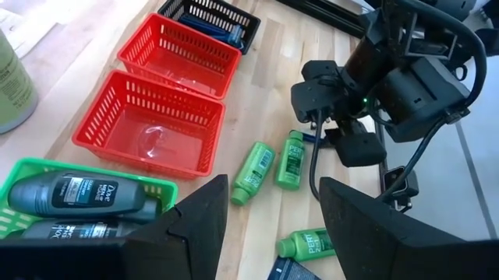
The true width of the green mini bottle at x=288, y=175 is 3.3 cm.
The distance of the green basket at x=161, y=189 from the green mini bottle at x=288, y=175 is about 17.9 cm.
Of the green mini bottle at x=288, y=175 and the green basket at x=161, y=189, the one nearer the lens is the green basket.
